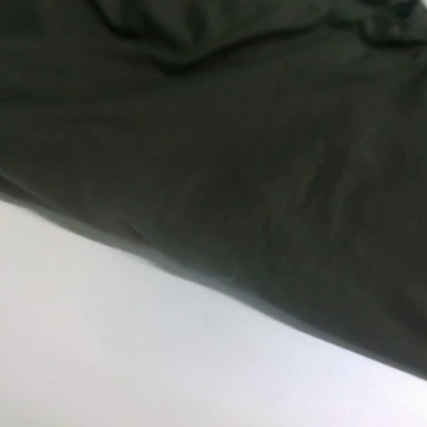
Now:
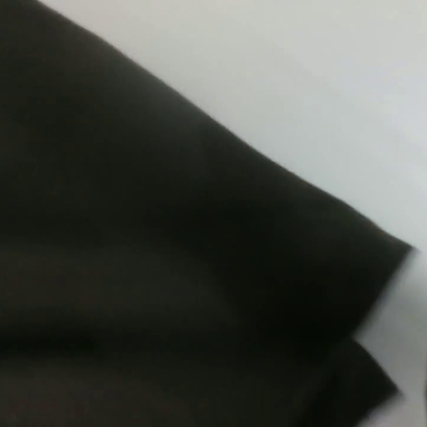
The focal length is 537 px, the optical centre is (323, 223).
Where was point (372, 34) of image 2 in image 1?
out of view
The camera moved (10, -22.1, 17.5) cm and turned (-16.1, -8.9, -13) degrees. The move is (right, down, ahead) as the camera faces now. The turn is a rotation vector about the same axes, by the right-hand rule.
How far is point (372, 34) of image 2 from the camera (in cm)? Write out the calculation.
Same point in image 1: out of view, so can't triangulate
Depth ≈ 18.4 cm
